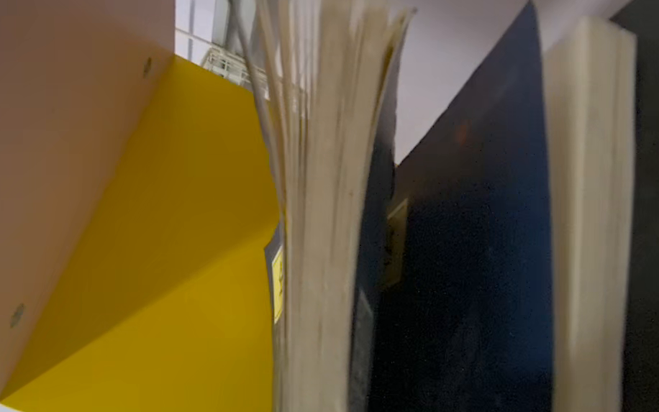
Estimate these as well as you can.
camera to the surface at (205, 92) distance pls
About 294 millimeters from the camera.
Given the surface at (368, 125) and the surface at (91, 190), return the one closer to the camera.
Looks like the surface at (368, 125).
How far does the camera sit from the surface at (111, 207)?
It's about 252 millimeters away.
